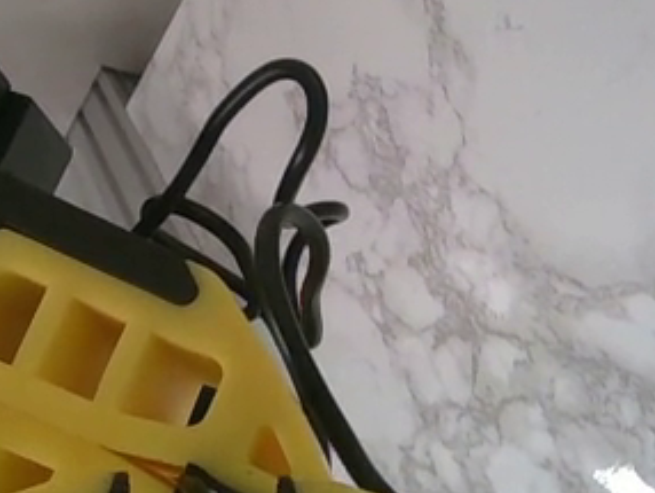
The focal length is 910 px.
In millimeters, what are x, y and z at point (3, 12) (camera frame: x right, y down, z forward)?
(-240, -173, 634)

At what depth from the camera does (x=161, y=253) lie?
11.3 cm

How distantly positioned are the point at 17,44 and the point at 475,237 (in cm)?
41.9

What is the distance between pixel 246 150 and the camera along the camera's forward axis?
54.2 cm

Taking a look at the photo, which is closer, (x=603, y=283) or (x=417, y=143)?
(x=603, y=283)

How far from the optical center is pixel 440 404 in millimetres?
403

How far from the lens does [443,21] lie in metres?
0.44

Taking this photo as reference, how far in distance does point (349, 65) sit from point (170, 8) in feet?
0.88

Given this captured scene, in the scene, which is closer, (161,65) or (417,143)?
(417,143)

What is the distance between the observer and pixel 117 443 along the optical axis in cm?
10.6

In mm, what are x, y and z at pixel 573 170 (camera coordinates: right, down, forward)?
(96, -31, 373)

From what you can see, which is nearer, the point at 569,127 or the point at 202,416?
the point at 202,416

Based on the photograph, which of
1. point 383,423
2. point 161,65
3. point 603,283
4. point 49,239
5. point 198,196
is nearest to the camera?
point 49,239

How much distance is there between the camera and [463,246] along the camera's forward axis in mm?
407

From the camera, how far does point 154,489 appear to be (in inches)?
4.23

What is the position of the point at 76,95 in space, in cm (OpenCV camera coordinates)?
(-20.5, -12.3, 71.2)

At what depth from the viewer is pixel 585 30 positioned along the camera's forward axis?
0.38 m

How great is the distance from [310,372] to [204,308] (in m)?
0.02

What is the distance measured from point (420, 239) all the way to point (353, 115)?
85 mm

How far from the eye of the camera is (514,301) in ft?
1.26

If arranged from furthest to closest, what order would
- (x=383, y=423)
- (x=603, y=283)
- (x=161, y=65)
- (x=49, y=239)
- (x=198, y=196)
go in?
(x=161, y=65) > (x=198, y=196) > (x=383, y=423) > (x=603, y=283) > (x=49, y=239)

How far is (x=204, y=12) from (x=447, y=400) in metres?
0.33

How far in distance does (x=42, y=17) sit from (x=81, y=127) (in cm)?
10.2
